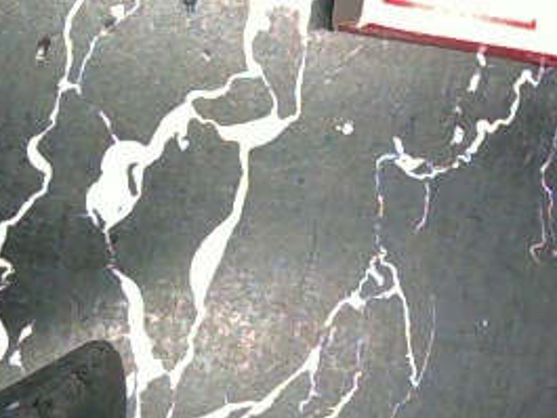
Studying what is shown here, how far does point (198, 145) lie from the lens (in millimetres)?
218

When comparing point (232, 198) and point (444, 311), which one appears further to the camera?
point (444, 311)

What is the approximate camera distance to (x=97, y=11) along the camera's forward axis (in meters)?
0.206

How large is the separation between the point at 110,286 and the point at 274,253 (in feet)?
0.133

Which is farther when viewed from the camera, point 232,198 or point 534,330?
point 534,330

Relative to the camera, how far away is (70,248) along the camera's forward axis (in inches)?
8.37

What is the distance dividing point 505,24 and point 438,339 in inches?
3.41

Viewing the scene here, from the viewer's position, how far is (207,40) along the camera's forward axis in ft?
0.704

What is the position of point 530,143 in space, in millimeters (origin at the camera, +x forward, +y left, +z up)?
(247, -70, 18)

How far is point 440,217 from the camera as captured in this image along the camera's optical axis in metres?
0.242

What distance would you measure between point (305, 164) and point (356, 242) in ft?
0.082

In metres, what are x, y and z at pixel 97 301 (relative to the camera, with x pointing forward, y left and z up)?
(0.217, 0.041, -0.022)

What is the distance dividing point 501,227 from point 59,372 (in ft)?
0.498

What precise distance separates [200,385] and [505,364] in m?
0.090

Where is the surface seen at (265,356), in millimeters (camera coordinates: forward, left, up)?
(233, 3, -38)

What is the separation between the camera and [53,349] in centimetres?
21.5

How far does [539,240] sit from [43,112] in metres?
0.137

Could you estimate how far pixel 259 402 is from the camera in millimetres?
234

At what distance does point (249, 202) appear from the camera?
0.224m

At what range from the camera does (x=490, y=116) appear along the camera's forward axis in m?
0.242
